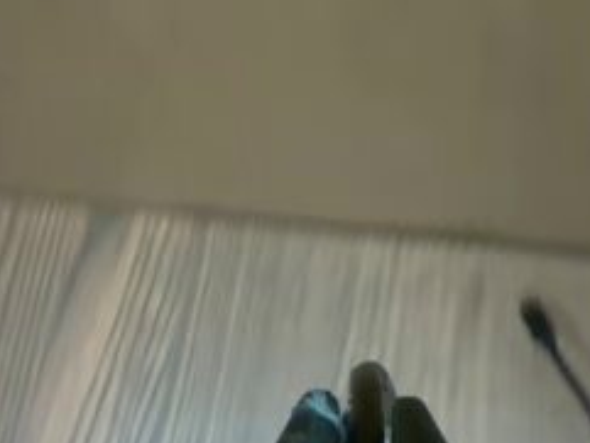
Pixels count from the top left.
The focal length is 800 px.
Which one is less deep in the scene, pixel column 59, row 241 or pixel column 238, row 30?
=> Pixel column 238, row 30 sits closer.
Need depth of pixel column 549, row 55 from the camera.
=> It's roughly 9.2 inches from the lens.
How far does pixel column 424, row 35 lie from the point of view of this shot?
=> 9.2 inches.
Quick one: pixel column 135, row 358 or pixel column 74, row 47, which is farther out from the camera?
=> Pixel column 135, row 358 is the farther one.
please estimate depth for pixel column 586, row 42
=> Estimated at 8.7 inches.
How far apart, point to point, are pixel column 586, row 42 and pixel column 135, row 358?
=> Roughly 12.7 inches in a straight line.
